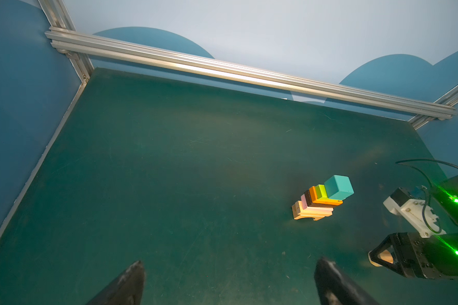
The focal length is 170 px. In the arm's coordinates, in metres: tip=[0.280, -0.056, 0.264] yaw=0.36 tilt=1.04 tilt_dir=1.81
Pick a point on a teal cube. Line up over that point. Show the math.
Teal cube: at (338, 187)
Going straight down, the gripper lands at: (198, 278)
Gap right in the image ≈ 0.218 m
Gap up in the image ≈ 0.120 m
Image right, in the arm's axes = (cos(yaw), sin(yaw)) = (cos(0.36), sin(0.36)) = (0.936, 0.352)
Image up, in the arm's axes = (-sin(yaw), cos(yaw)) = (-0.352, 0.936)
Move = gap right × image right + gap up × image up = 0.218 × (0.936, 0.352) + 0.120 × (-0.352, 0.936) = (0.162, 0.189) m
Target = tip + move = (0.280, -0.056) + (0.162, 0.189) = (0.442, 0.133) m
Length of the move = √(0.162² + 0.189²) = 0.249 m
Already lined up (within 0.02 m)? 0.249 ≥ 0.02, so no
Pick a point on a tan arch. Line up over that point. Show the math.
Tan arch: at (306, 214)
Going straight down, the gripper lands at: (198, 278)
Gap right in the image ≈ 0.216 m
Gap up in the image ≈ 0.107 m
Image right, in the arm's axes = (cos(yaw), sin(yaw)) = (cos(0.36), sin(0.36)) = (0.936, 0.352)
Image up, in the arm's axes = (-sin(yaw), cos(yaw)) = (-0.352, 0.936)
Move = gap right × image right + gap up × image up = 0.216 × (0.936, 0.352) + 0.107 × (-0.352, 0.936) = (0.165, 0.176) m
Target = tip + move = (0.280, -0.056) + (0.165, 0.176) = (0.445, 0.120) m
Length of the move = √(0.165² + 0.176²) = 0.241 m
Already lined up (within 0.02 m)? 0.241 ≥ 0.02, so no
